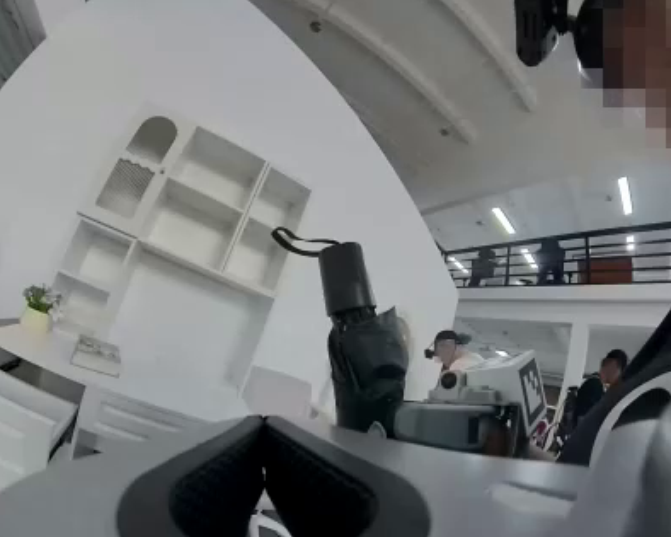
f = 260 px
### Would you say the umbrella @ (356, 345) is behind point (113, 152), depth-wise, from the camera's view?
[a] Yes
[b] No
b

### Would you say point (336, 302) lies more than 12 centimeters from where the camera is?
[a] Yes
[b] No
a

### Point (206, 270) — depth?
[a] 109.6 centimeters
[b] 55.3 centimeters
a

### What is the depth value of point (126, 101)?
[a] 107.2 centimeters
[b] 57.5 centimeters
a

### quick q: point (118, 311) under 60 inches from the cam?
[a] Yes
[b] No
a

